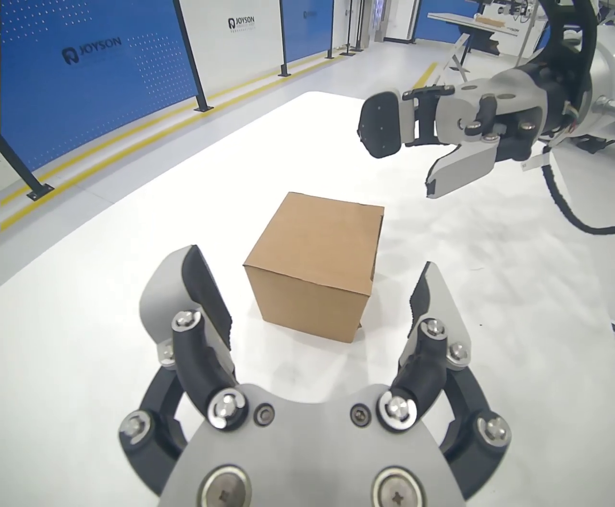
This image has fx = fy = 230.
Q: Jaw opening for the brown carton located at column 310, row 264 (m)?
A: I'd say 0.078 meters.
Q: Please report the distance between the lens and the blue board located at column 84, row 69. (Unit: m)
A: Somewhere near 1.268 meters.
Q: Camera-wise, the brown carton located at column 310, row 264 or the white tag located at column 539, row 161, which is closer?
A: The brown carton sits closer.
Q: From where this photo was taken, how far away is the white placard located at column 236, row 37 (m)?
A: Approximately 2.089 meters.
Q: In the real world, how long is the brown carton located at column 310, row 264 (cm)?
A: It measures roughly 11.0 centimeters.
